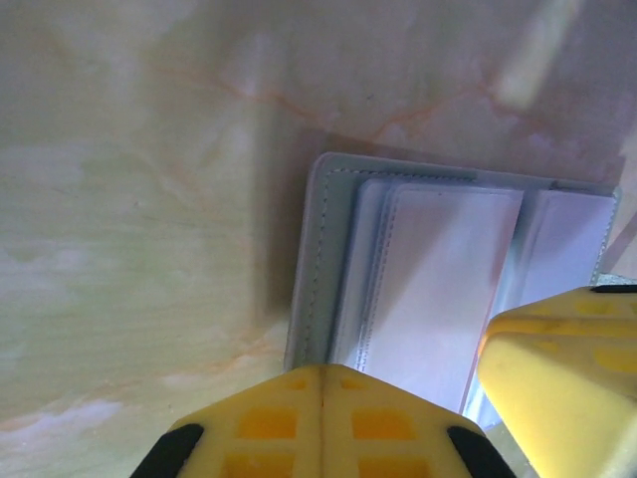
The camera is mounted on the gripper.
[request] Point [377, 60] or point [93, 217], which one's closer?
[reply] point [93, 217]
[request] Determine the distance from point [148, 280] to point [519, 142]. No need to be exact.
[reply] about 0.12 m
[request] Distance of point [439, 94] from the lens? No need to be exact.
[reply] about 0.10 m
[request] Work out whether point [148, 280] or point [519, 142] is the more distant one.
[reply] point [519, 142]
[request] please estimate depth for point [302, 217]
No need to be exact.
[reply] about 0.09 m
[request] What's the depth of point [553, 444] in this frame? No need to be exact.
[reply] about 0.08 m
